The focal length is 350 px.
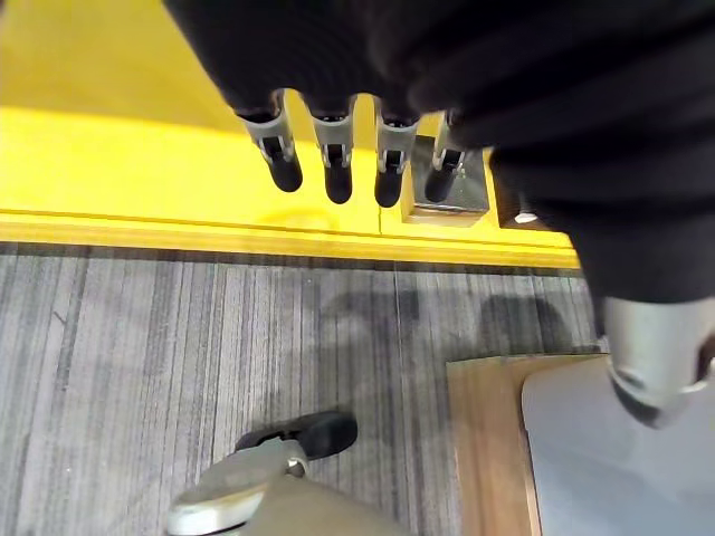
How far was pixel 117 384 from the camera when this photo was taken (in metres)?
0.56

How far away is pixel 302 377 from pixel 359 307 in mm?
170

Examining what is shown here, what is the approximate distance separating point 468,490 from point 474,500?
17 mm

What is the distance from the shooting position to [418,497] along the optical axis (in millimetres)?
630

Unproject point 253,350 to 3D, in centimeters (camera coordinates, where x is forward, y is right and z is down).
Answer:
(61.8, -19.8, 10.9)

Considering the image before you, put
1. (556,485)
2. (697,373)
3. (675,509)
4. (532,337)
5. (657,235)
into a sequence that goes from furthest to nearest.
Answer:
(532,337) → (556,485) → (675,509) → (697,373) → (657,235)

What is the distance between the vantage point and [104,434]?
0.54m

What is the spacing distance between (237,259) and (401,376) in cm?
38.3

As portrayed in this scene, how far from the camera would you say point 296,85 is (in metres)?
0.08

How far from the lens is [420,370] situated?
68.5 centimetres

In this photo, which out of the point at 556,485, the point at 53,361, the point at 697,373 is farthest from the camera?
the point at 53,361

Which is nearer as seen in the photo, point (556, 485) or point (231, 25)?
point (231, 25)

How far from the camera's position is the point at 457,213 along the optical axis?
486 millimetres

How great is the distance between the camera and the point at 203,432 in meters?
0.57

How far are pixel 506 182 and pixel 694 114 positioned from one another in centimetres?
3.2

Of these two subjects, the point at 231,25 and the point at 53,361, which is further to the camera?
the point at 53,361

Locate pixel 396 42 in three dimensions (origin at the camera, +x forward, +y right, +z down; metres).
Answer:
(0.057, 0.005, -0.040)

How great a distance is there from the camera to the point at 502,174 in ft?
0.24

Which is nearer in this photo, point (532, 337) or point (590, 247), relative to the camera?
point (590, 247)

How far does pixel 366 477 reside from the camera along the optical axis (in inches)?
24.31

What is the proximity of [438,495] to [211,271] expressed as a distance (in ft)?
1.90

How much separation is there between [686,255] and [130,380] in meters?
0.68

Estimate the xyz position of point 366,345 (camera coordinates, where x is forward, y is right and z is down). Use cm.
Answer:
(67.0, 0.4, 11.0)
